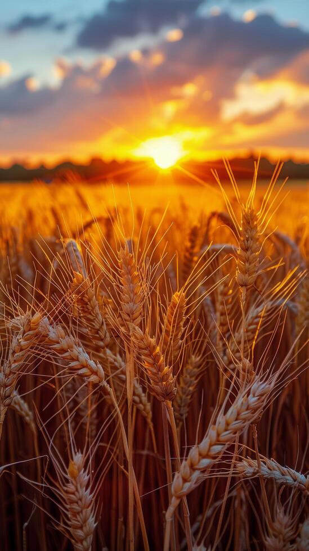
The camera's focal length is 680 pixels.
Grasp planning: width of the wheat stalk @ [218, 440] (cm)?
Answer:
The wheat stalk @ [218, 440] measures 1.6 cm across.
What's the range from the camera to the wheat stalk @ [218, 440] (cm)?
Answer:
The wheat stalk @ [218, 440] sits 42.5 cm from the camera.
